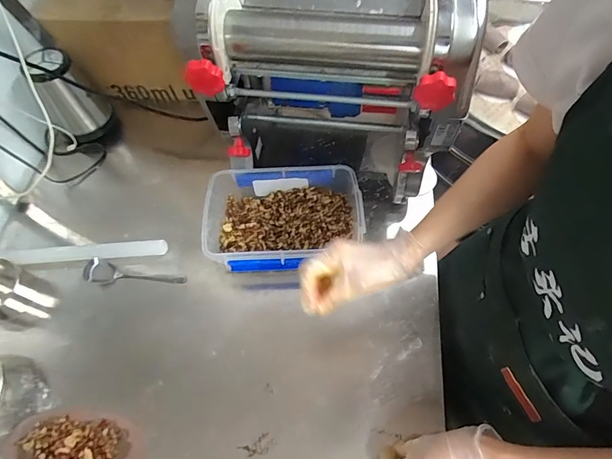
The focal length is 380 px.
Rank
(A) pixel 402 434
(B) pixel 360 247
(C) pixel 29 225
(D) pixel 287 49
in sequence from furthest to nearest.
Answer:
(C) pixel 29 225 > (A) pixel 402 434 > (D) pixel 287 49 > (B) pixel 360 247

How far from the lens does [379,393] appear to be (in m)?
0.556

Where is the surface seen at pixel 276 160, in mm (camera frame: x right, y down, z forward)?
(-57, -135, 755)

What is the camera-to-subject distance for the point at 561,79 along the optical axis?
0.285 meters

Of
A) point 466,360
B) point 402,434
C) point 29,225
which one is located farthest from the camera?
point 29,225

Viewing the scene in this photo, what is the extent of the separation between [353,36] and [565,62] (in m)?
0.249

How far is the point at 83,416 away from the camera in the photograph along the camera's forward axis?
1.832 ft

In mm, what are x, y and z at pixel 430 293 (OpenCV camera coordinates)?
(208, 107, 621)

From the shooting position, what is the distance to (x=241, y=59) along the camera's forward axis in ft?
1.622

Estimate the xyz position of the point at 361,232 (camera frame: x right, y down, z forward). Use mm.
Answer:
(91, 6, 615)

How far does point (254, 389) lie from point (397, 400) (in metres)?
0.211

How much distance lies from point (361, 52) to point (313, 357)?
1.446ft

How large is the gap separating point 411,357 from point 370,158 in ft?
1.232

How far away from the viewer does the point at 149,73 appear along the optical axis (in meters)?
0.820

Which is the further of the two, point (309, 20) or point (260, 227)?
point (260, 227)

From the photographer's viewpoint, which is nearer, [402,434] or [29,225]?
[402,434]

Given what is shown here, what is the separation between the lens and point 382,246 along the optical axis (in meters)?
0.426

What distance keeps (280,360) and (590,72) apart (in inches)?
20.45

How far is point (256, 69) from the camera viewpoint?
1.676 feet

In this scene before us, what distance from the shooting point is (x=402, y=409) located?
21.33 inches

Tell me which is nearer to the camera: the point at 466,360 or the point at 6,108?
the point at 466,360

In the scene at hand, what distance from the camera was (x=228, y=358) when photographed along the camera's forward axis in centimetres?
59.0

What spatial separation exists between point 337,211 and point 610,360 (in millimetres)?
457
